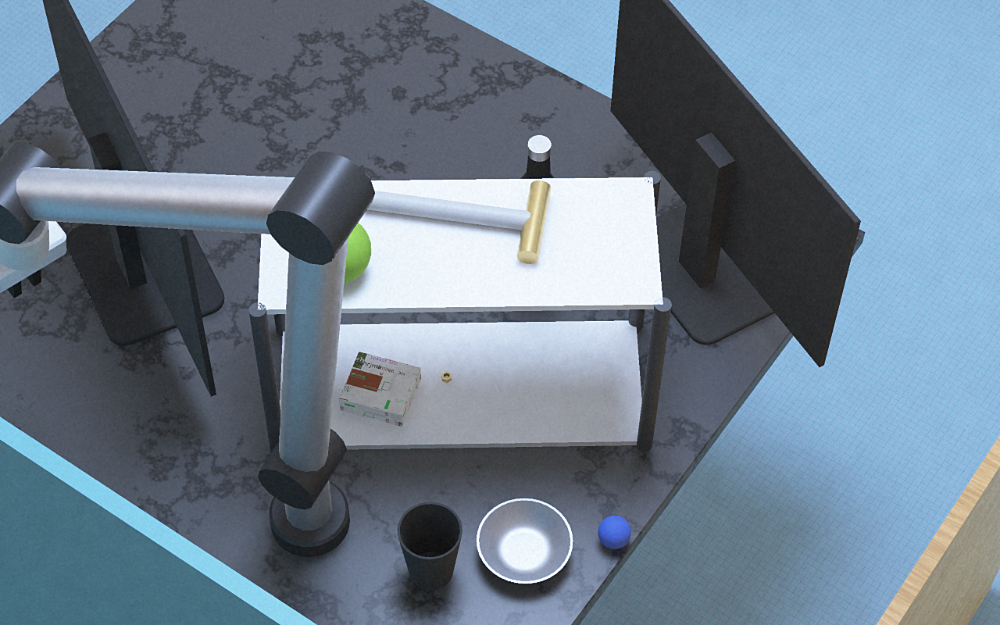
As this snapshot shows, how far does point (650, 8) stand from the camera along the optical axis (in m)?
2.730

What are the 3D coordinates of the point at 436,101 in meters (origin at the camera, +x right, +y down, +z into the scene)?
(-0.095, -0.317, 3.115)

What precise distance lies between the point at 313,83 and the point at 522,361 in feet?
1.948

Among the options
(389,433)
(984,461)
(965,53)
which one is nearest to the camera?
(984,461)

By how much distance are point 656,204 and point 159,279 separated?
0.670m

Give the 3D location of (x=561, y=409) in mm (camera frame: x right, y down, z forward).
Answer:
(82, 131, 2796)

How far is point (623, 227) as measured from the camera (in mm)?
2572

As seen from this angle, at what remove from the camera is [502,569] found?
2658 millimetres

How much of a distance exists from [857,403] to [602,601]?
0.606m

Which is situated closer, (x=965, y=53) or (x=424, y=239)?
(x=424, y=239)

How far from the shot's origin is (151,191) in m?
2.193

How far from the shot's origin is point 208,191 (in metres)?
2.151

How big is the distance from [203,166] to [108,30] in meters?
0.311

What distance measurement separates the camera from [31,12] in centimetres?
419.0

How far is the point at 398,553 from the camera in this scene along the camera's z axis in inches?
105.55

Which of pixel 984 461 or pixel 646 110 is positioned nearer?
pixel 984 461

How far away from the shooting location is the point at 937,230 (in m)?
3.902
